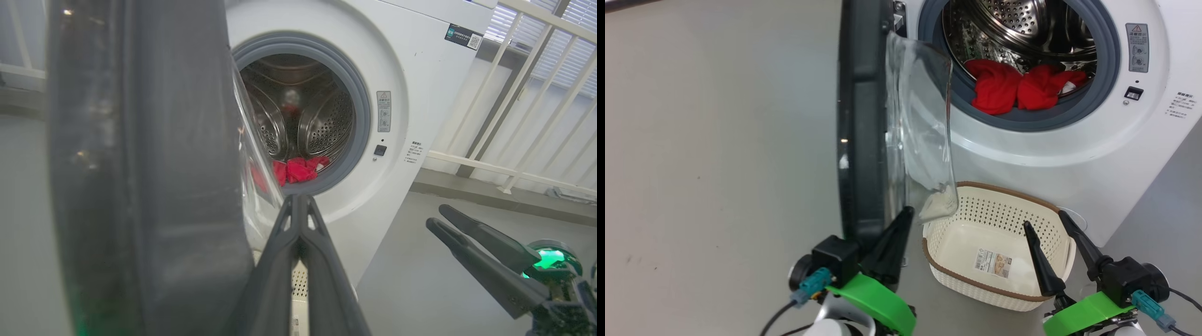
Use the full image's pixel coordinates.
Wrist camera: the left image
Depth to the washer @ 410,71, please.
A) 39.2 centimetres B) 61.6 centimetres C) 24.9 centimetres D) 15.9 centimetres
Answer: A) 39.2 centimetres
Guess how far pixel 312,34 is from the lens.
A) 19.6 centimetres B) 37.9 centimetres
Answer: B) 37.9 centimetres
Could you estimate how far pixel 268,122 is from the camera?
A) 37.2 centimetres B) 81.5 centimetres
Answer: B) 81.5 centimetres
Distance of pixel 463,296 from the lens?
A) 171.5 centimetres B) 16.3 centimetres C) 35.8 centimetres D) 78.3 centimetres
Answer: D) 78.3 centimetres
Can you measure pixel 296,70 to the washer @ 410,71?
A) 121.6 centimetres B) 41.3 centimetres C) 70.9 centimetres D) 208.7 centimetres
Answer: B) 41.3 centimetres
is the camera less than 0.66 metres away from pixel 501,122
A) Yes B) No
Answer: B) No
